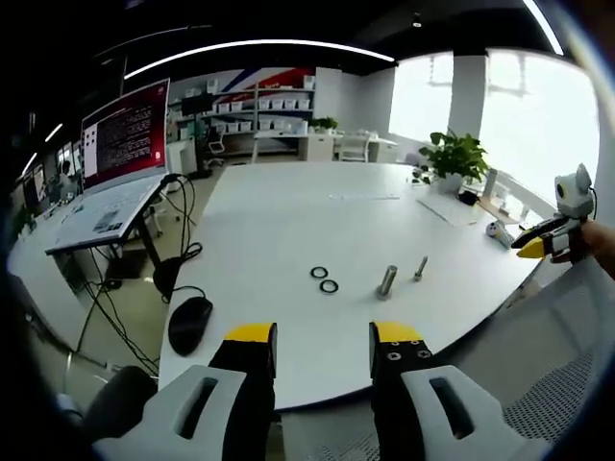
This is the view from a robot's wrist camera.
Query: Now find how far pixel (473, 168) is from the white worktop near (288, 221). Answer in cm.
Result: Around 100.9 cm, point to point.
Query: Farther one, the threaded stud near (420, 269) or pixel (473, 168)?
Result: Pixel (473, 168) sits farther back.
Query: Determine whether the white worktop near (288, 221) is positioned at a distance of less than 100 cm from the camera. (Y/N)
Result: Y
Query: Which one's further back, pixel (290, 113) or pixel (461, 293)?
Result: Pixel (290, 113) is deeper.
